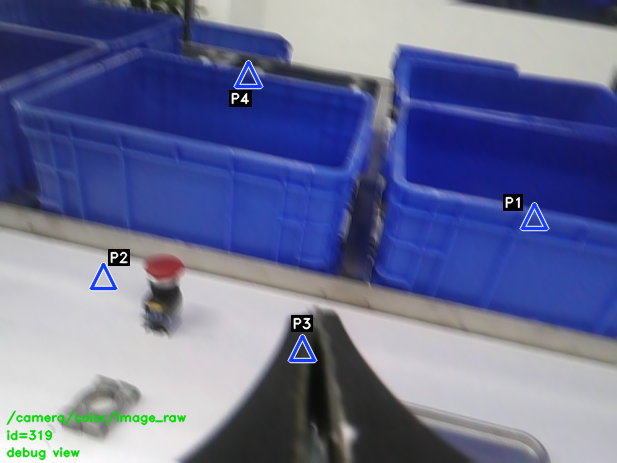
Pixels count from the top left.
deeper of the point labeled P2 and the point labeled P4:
The point labeled P4.
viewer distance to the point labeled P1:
0.51 metres.
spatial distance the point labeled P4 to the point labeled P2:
0.41 metres.
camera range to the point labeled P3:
0.09 metres.
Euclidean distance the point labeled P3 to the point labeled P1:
0.49 metres.
